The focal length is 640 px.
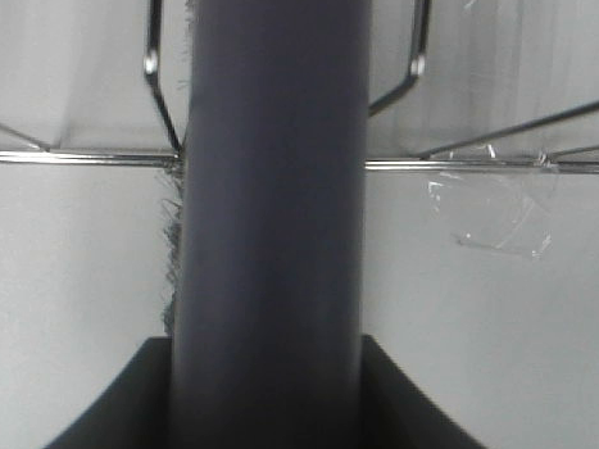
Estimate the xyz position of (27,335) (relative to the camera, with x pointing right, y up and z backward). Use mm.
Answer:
(-82, -34, -191)

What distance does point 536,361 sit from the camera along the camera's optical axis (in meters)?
0.215

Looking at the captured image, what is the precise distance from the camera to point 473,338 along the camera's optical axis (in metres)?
0.211

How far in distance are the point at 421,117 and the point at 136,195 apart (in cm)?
9.1

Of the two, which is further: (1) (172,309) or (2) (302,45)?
(1) (172,309)

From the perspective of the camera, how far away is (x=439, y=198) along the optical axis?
205mm

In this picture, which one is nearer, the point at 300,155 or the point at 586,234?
the point at 300,155

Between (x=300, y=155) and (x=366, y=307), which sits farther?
(x=366, y=307)

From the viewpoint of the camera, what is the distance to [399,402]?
93 millimetres

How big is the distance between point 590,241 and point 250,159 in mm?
162

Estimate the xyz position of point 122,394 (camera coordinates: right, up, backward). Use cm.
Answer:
(-2.6, -2.5, -9.2)

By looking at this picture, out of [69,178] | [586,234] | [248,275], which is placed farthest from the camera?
[586,234]

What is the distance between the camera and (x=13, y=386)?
191mm

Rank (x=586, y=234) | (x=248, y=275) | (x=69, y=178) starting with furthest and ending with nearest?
1. (x=586, y=234)
2. (x=69, y=178)
3. (x=248, y=275)

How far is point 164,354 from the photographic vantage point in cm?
10.6

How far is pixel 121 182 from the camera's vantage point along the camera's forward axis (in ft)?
0.626

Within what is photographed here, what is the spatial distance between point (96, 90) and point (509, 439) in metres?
0.171

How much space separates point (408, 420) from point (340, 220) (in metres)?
0.029

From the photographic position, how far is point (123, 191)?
191mm

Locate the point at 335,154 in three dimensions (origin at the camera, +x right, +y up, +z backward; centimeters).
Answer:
(0.5, 1.0, -8.9)

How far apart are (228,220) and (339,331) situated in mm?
22

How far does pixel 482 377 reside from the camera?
0.213m
